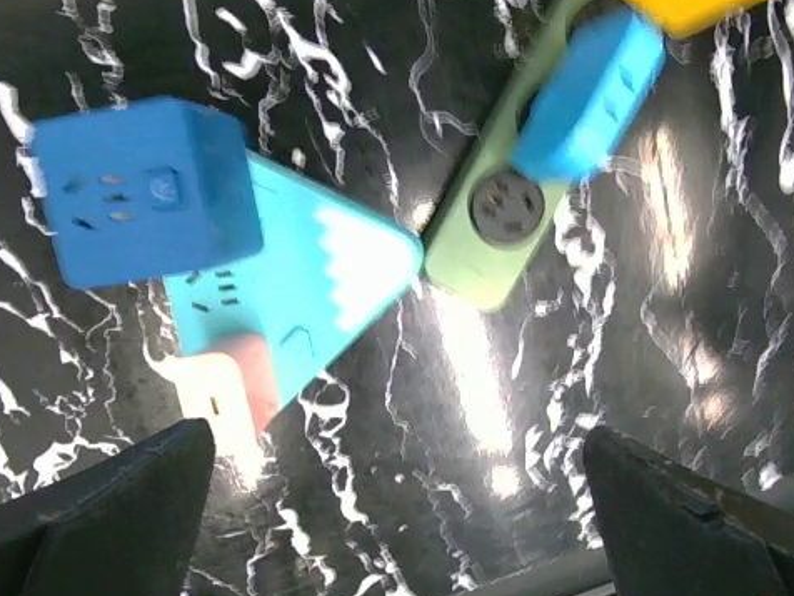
(1) Which arrow key, right or left, moves a cursor on this image from the green power strip toward the blue cube socket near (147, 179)?
Solution: left
(2) With x counting up from the image's left edge, would assigning the blue cube socket's x to the green power strip by mistake give an x that is too large or too small?
Solution: too small
